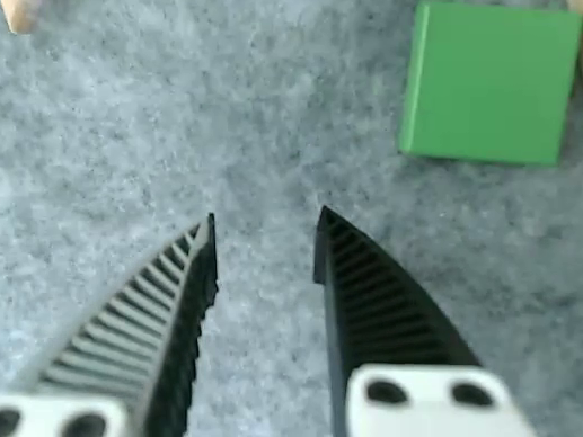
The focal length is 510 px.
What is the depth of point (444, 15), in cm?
11.7
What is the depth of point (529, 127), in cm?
11.9
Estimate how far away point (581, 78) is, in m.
0.124
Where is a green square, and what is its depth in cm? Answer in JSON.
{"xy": [491, 65], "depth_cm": 11.7}
